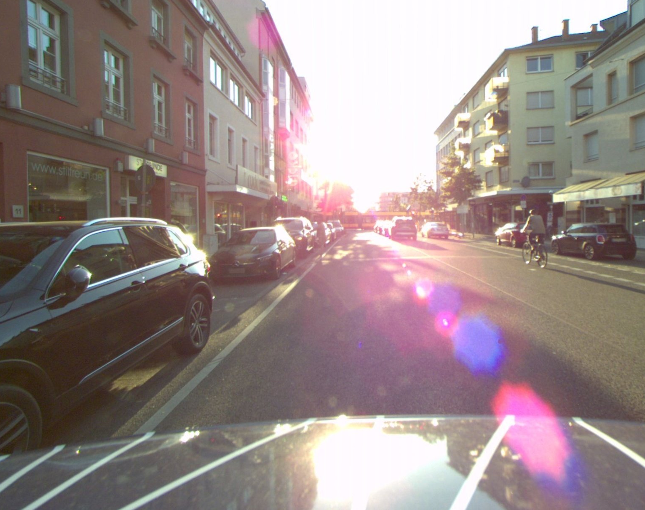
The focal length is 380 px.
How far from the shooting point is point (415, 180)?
5487 cm

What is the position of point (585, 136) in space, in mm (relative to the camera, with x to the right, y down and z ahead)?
(15558, -6922, 20091)

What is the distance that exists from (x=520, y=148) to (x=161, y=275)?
33.5 metres

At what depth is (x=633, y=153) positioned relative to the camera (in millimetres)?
16150

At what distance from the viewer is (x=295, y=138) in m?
39.1

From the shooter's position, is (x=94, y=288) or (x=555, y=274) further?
(x=555, y=274)

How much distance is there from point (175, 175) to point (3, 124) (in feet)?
21.7

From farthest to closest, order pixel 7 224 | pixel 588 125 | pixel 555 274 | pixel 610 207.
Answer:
pixel 588 125
pixel 610 207
pixel 555 274
pixel 7 224

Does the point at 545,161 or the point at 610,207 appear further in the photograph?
the point at 545,161

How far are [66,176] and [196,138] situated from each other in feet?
18.2

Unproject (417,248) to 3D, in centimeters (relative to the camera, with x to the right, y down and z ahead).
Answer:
(517, -33, 1989)

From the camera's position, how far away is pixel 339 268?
13.4m

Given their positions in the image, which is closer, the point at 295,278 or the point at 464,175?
the point at 295,278

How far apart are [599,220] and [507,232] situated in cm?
541

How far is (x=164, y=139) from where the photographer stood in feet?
46.1

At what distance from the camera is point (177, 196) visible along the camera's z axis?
16.9 meters

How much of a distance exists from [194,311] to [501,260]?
12.3 metres

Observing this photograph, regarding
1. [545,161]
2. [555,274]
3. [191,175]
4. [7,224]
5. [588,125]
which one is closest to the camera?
[7,224]

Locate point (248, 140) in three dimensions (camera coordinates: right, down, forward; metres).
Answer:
(-4.22, -6.85, 23.24)

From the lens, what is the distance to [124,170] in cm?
1153

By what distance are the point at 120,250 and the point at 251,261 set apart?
20.6 ft

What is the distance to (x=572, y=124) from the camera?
21232 millimetres

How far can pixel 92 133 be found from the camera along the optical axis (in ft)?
32.9
